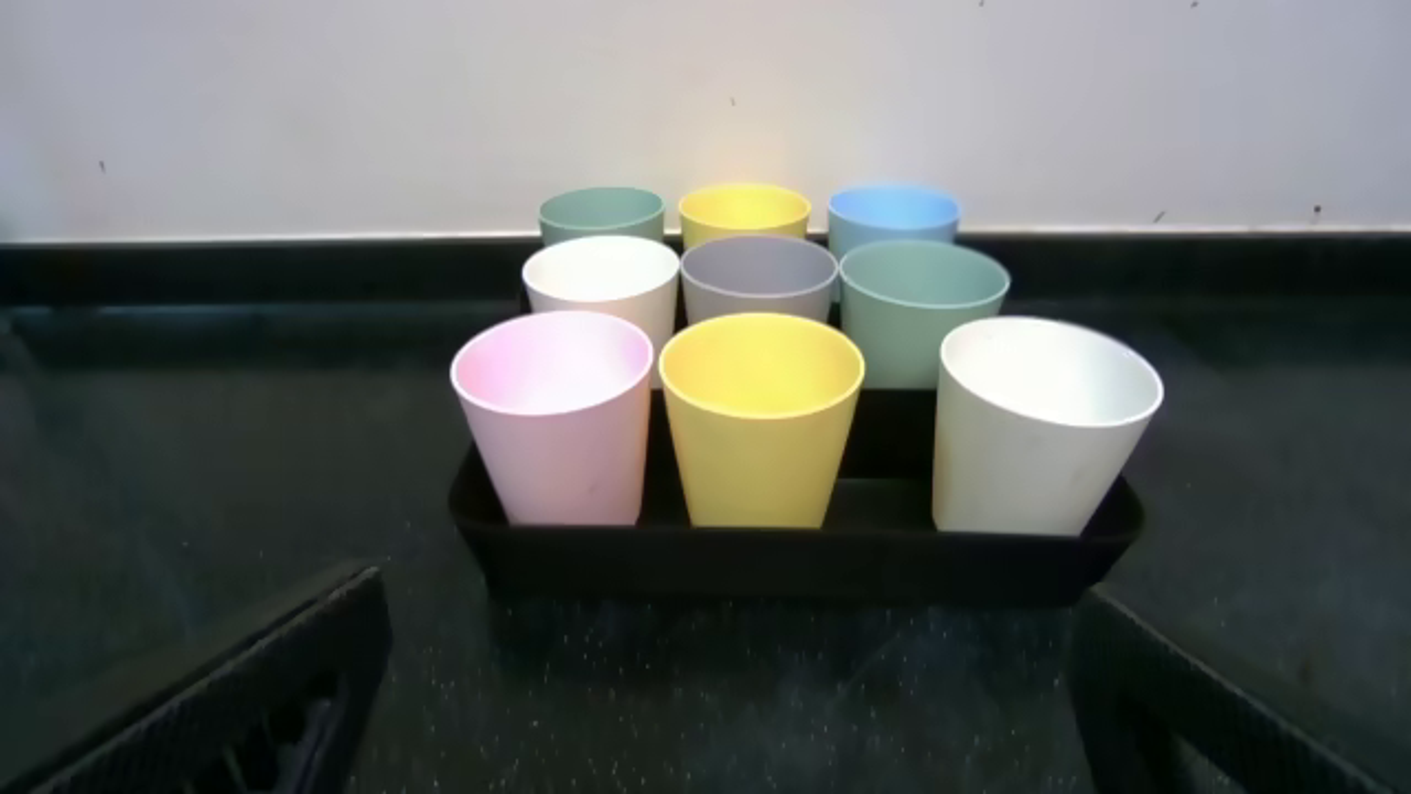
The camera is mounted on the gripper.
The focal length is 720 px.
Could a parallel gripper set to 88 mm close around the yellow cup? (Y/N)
Y
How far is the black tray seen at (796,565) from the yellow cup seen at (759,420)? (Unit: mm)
67 mm
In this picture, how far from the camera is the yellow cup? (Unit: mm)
237 mm
